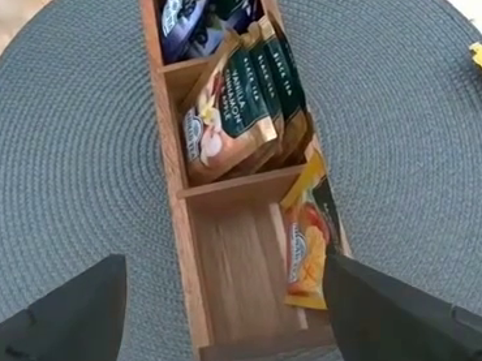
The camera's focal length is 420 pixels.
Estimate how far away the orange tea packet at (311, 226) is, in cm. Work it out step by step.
Physical span ≈ 7.0 cm
Edge pixels: (308, 161), (316, 308)
Apparent span = √((316 - 308)² + (308 - 161)²) = 147 px
Distance from the camera = focal length × physical span / apparent span = 420 × 7.0 / 147 = 20.0 cm
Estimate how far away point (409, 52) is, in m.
0.27
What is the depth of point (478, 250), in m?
0.23
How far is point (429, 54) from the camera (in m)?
0.27
